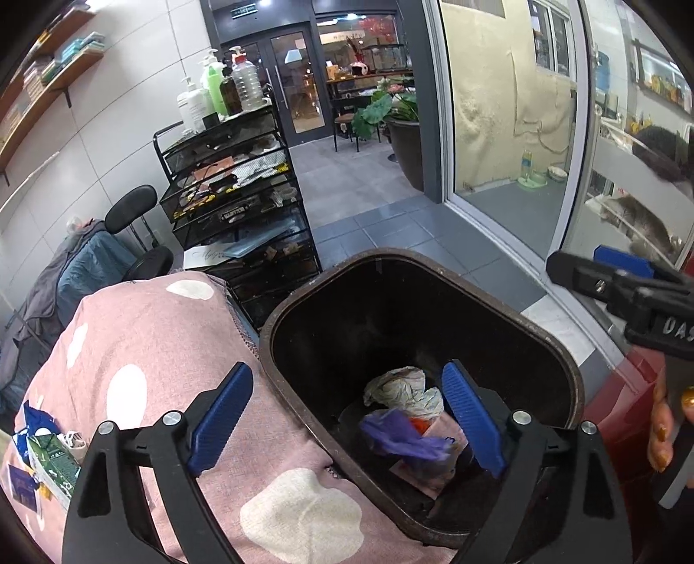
[INFO] the purple plastic bag seen at (x=404, y=441) camera depth: 35 centimeters
[INFO] depth to the dark brown trash bin seen at (x=499, y=304): 24 centimeters
[INFO] farther target (the pink polka-dot blanket seen at (x=152, y=339), the black chair seen at (x=139, y=233)): The black chair
[INFO] distant one of pixel (x=470, y=426), pixel (x=485, y=109): Pixel (x=485, y=109)
[INFO] pixel (x=395, y=474) range from camera: 37 centimeters
